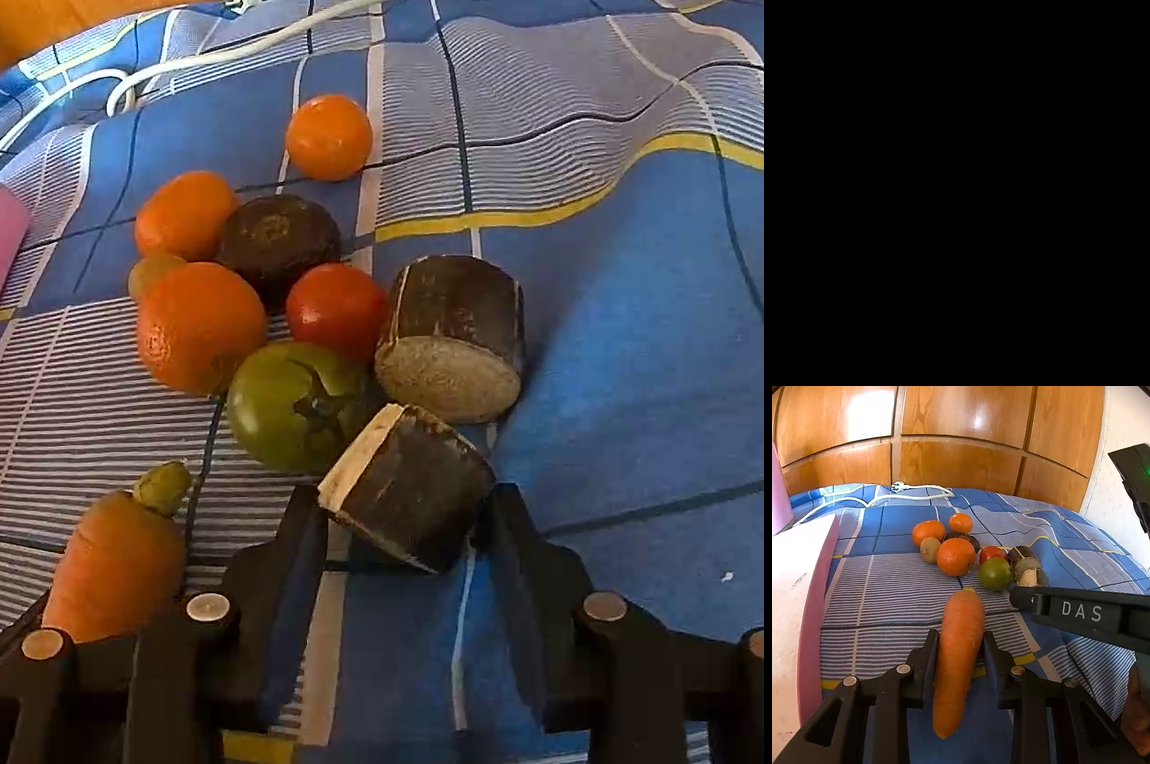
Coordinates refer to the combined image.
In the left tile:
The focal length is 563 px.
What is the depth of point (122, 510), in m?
0.122
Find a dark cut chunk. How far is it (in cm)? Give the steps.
Location: (412, 500)
Endpoints: (349, 444), (473, 529)
Apparent size = √((473 - 349)² + (529 - 444)²) = 150 px
True size ≈ 3.1 cm
Distance from the camera = focal length · true size / apparent size = 563 · 3.1 / 150 = 11.6 cm
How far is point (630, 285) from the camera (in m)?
0.148
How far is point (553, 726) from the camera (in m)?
0.063
